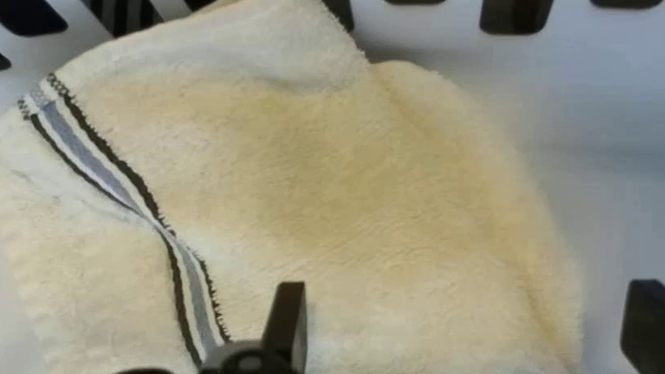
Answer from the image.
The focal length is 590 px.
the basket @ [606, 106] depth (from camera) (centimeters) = 20.9
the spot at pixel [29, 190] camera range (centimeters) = 21.9
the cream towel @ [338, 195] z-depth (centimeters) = 18.6
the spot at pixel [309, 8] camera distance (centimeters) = 18.4
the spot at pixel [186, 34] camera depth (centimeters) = 18.4
